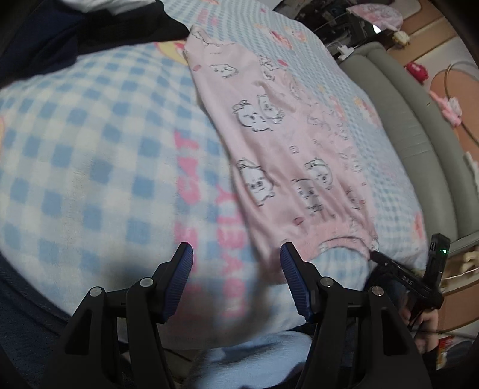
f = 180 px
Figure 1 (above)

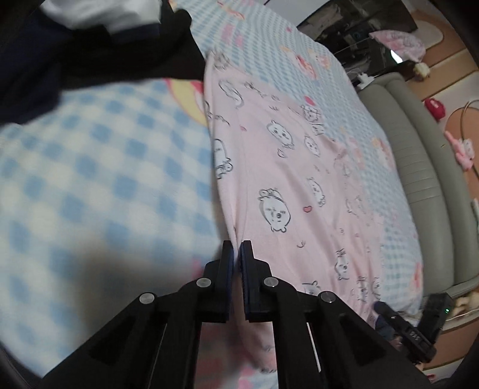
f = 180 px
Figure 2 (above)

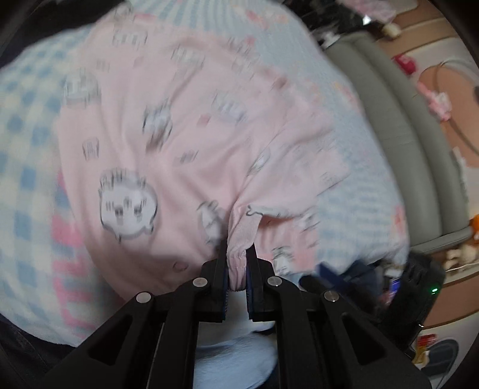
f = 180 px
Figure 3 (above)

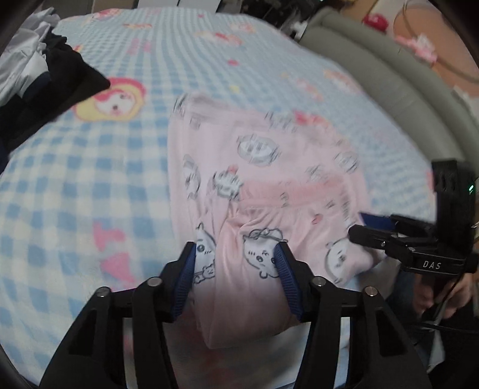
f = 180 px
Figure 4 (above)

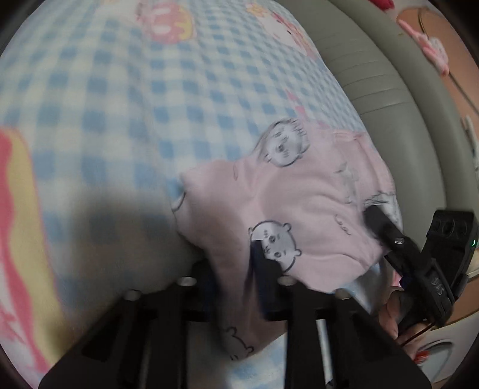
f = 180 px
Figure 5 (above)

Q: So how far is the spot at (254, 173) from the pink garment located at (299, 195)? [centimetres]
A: The distance separating the spot at (254, 173) and the pink garment located at (299, 195) is roughly 3.3 cm.
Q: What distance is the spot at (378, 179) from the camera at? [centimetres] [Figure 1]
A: Relative to the camera, the spot at (378, 179) sits at a depth of 39.5 cm.
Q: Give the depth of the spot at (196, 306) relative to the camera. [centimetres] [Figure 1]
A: From the lens, the spot at (196, 306) is about 10.6 cm away.
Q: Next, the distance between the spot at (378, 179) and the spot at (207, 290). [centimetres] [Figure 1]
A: The Euclidean distance from the spot at (378, 179) to the spot at (207, 290) measures 51.0 cm.
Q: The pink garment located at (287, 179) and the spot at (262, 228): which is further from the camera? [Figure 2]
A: Depth comparison of the pink garment located at (287, 179) and the spot at (262, 228): the farther is the pink garment located at (287, 179).
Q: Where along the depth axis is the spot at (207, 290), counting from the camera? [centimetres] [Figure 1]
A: The estimated depth of the spot at (207, 290) from the camera is 11.2 cm.
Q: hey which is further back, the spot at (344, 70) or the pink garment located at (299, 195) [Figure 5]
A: Between the spot at (344, 70) and the pink garment located at (299, 195), the one lying at greater depth is the spot at (344, 70).
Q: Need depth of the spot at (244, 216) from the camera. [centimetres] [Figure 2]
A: Relative to the camera, the spot at (244, 216) sits at a depth of 14.2 cm.
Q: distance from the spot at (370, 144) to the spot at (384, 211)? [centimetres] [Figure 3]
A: In the real scene, the spot at (370, 144) and the spot at (384, 211) are separated by 28.6 cm, point to point.
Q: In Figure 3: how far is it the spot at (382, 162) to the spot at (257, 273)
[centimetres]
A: A straight line from the spot at (382, 162) to the spot at (257, 273) would be 71.3 cm long.
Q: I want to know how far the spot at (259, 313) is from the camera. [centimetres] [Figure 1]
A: Along the camera's viewing axis, the spot at (259, 313) is 13.0 cm out.
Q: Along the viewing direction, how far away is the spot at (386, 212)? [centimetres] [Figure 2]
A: The image puts the spot at (386, 212) at a depth of 42.3 cm.
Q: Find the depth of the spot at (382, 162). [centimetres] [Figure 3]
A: In camera coordinates, the spot at (382, 162) has a depth of 52.7 cm.
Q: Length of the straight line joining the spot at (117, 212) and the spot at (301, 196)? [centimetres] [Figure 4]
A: The estimated distance from the spot at (301, 196) to the spot at (117, 212) is 15.1 cm.
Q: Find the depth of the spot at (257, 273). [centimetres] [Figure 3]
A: The range from the camera to the spot at (257, 273) is 9.3 cm.
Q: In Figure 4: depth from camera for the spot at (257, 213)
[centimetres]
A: By my estimate, the spot at (257, 213) is 13.9 cm from the camera.
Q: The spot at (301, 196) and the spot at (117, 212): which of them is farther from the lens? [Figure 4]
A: Comparing the spot at (301, 196) with the spot at (117, 212), the object at greater depth is the spot at (301, 196).
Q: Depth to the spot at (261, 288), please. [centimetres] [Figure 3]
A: The distance between the lens and the spot at (261, 288) is 8.3 cm.
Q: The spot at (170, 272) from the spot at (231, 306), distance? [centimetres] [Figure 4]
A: The vector from the spot at (170, 272) to the spot at (231, 306) has a length of 4.8 cm.
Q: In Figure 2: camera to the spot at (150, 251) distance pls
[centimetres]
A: Along the camera's viewing axis, the spot at (150, 251) is 10.9 cm out.
